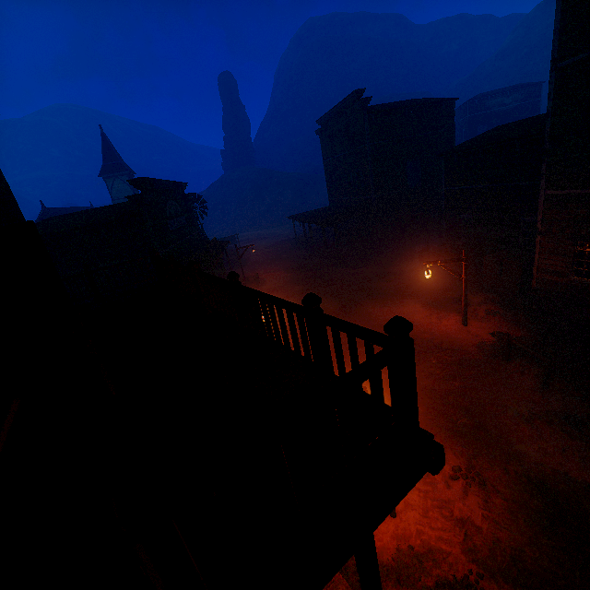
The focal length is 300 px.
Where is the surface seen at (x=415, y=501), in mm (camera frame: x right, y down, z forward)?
(2687, 4623, 6590)

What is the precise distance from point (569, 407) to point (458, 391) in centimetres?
265

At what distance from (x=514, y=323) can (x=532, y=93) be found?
52.9 m

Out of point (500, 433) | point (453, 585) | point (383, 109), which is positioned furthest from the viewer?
point (383, 109)

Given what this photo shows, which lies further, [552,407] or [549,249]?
[549,249]

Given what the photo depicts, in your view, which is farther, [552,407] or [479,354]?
[479,354]

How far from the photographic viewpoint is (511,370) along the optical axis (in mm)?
9836

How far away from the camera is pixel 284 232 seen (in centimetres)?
5147

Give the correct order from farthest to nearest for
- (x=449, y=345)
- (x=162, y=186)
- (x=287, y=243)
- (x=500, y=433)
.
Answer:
(x=287, y=243)
(x=162, y=186)
(x=449, y=345)
(x=500, y=433)

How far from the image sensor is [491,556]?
17.9 feet

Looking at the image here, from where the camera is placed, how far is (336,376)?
306 centimetres

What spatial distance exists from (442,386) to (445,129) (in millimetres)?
23614

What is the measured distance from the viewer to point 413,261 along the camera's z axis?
22.7 metres

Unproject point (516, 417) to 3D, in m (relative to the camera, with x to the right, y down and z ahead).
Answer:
(6.11, 3.37, 8.13)

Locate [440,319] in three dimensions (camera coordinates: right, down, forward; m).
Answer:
(6.80, 1.14, 13.81)

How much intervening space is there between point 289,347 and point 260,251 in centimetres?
3649

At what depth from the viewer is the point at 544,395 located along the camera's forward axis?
8609 mm

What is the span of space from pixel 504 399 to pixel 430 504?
4263 mm

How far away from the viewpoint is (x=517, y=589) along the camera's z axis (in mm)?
4992

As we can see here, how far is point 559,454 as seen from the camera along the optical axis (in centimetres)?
694

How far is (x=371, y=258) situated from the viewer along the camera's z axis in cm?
2558

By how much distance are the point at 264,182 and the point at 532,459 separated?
74.5 m

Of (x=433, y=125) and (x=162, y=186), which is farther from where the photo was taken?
(x=433, y=125)
